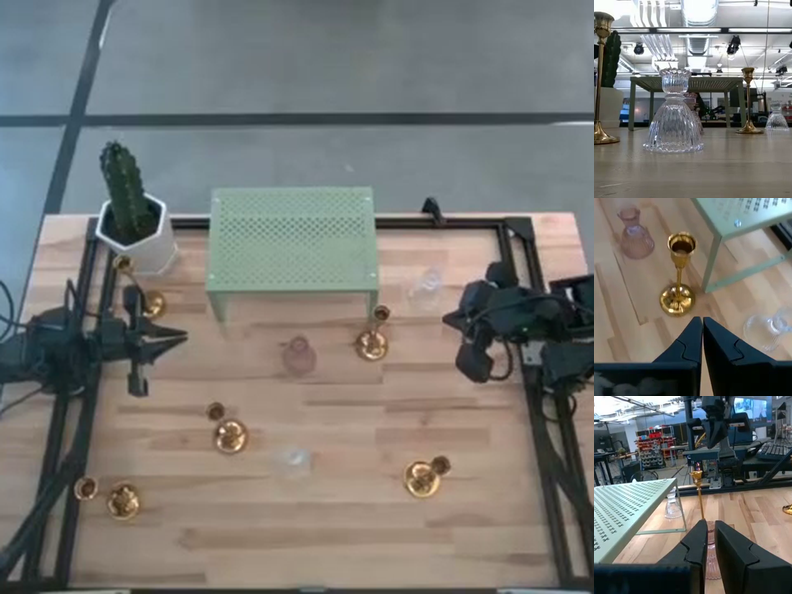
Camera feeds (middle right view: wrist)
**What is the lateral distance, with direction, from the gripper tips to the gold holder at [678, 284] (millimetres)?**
Approximately 27 mm left.

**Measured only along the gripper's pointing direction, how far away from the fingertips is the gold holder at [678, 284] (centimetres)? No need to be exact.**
The gold holder at [678, 284]: 17 cm.

